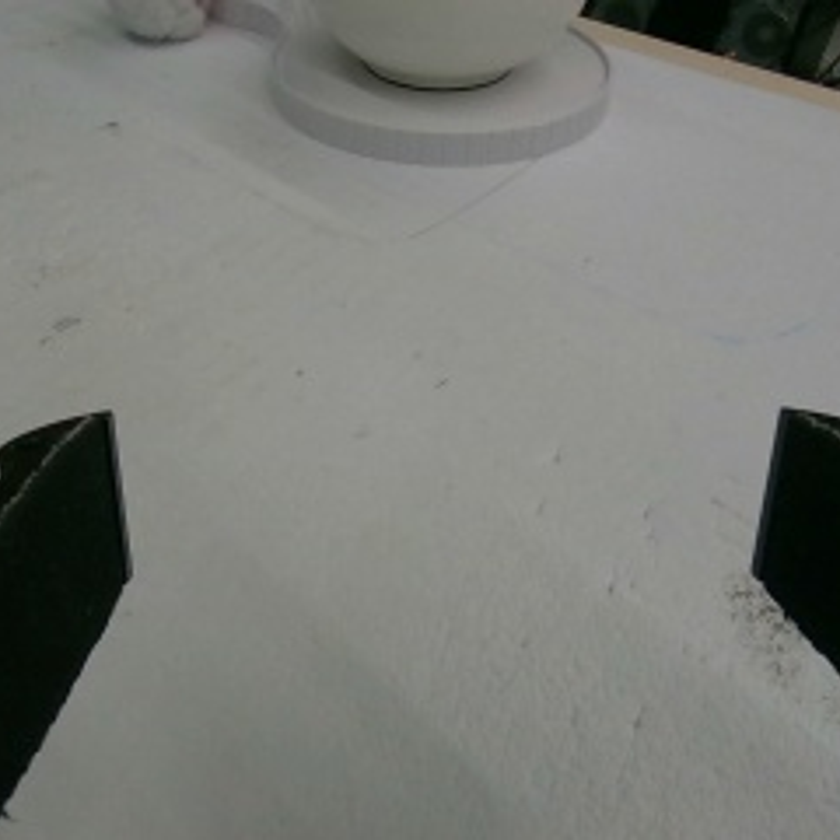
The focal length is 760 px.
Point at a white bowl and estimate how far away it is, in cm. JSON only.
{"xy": [446, 43], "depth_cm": 31.4}
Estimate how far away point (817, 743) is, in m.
0.16
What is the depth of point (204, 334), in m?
0.25
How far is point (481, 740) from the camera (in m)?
0.16
